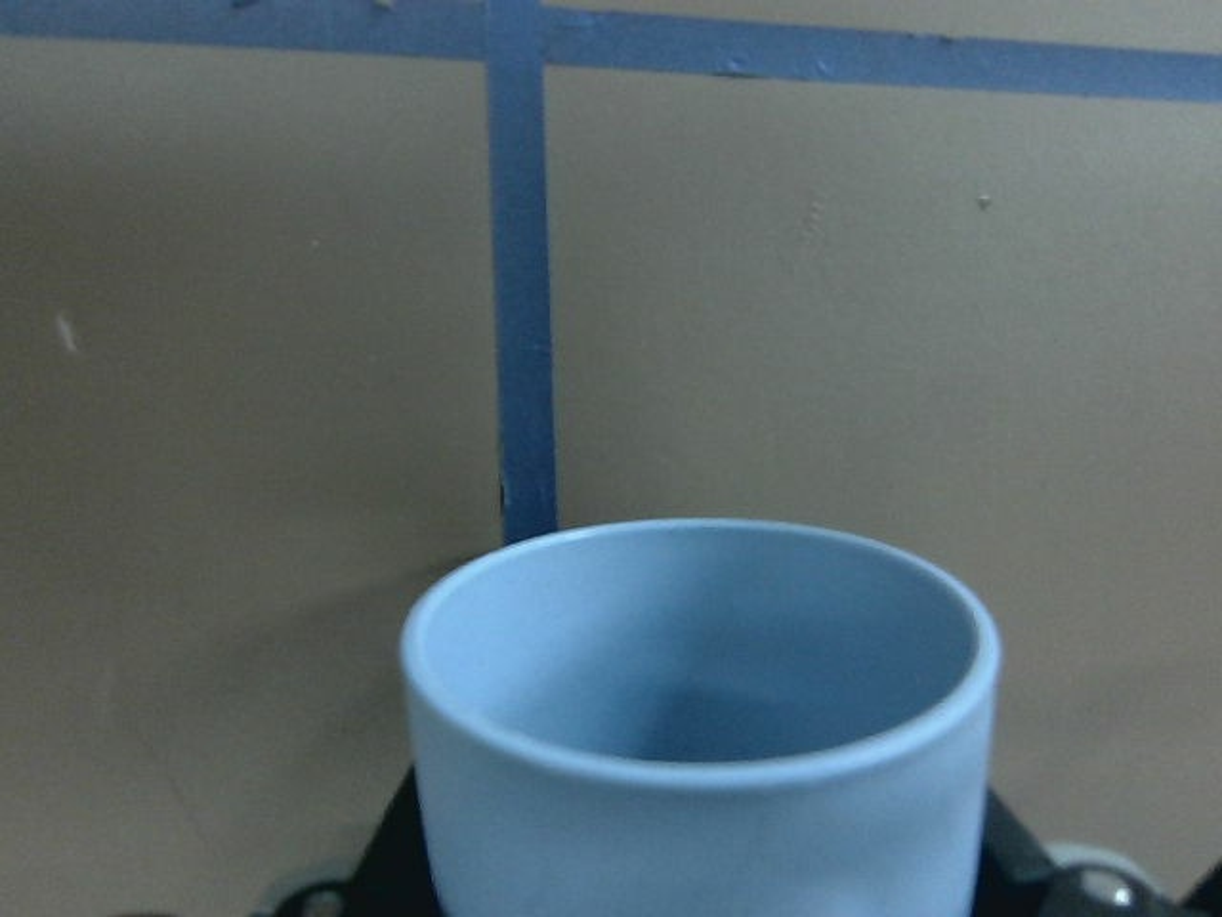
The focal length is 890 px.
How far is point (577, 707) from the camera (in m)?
0.144
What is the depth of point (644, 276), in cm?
16.4
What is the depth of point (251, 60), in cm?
14.5
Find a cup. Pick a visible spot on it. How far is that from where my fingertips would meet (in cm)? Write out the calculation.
Where the fingertips would meet: pixel (680, 781), depth ≈ 16.0 cm
Cup: pixel (676, 717), depth ≈ 14.9 cm
Ahead = object depth − fingertip depth = 14.9 − 16.0 = -1.1 cm
Right of the fingertips ≈ -0.2 cm
Down from the fingertips ≈ -1.5 cm
Total distance = √(ahead² + right² + down²) = √((-1.1)² + (-0.2)² + (-1.5)²) = 1.9 cm
